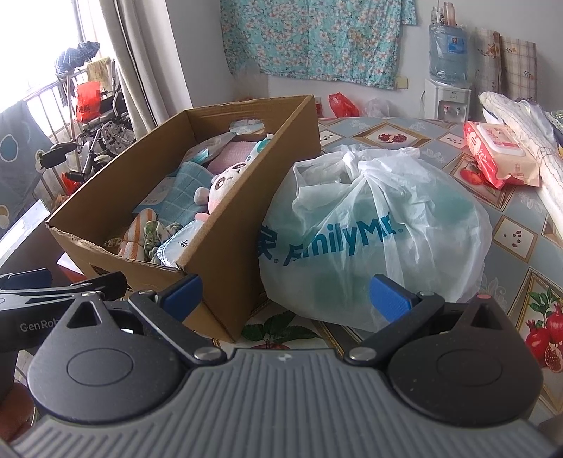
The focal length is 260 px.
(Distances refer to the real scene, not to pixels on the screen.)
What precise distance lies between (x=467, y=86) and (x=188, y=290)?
181.1 cm

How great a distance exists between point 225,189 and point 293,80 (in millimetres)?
1727

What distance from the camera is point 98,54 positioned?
1741 millimetres

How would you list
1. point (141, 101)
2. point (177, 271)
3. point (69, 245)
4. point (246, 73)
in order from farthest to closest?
1. point (246, 73)
2. point (141, 101)
3. point (69, 245)
4. point (177, 271)

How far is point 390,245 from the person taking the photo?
0.612 ft

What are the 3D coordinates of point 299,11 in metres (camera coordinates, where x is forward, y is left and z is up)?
(1.376, -0.093, 1.368)

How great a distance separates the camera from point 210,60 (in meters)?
1.539

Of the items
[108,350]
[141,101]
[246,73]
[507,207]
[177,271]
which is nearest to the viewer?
[108,350]

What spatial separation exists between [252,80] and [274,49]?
30.7cm

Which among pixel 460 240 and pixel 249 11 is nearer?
pixel 460 240

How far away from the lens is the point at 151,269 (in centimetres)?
16.8

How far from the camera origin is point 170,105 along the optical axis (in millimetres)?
1465

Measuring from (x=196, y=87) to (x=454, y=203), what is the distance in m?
1.654

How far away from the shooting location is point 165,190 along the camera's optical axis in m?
0.431

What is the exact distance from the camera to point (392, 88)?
156.8 cm

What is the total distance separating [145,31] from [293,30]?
978 mm

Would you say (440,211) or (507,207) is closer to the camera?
(440,211)

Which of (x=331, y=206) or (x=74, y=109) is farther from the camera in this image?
(x=74, y=109)

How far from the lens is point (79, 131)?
163.5cm

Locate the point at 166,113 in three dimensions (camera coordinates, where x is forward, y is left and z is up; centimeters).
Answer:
(145.9, 74.7, 64.1)

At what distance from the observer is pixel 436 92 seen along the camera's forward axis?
1299 millimetres

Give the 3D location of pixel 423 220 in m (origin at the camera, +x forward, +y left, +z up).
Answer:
(0.188, -0.109, -0.003)

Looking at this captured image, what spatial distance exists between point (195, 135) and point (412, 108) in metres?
1.655
